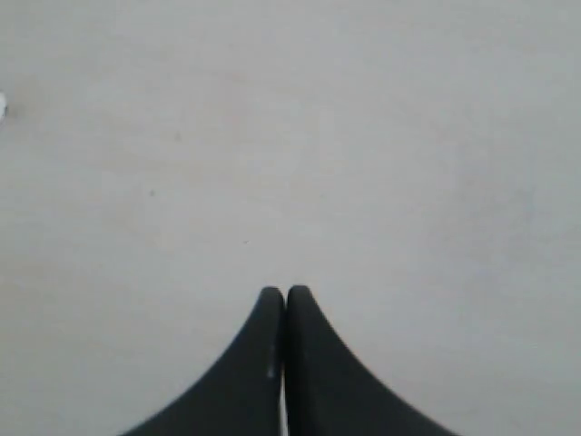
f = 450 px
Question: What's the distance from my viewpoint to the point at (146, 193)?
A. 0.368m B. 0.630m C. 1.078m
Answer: A

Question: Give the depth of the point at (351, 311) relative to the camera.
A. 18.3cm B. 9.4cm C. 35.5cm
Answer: C

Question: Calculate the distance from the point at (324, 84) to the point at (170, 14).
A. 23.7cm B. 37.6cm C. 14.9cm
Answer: C

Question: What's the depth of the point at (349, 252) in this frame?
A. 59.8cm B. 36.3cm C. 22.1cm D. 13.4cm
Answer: B

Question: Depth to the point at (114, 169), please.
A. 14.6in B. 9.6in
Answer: A

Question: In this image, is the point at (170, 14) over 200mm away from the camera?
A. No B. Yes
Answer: B

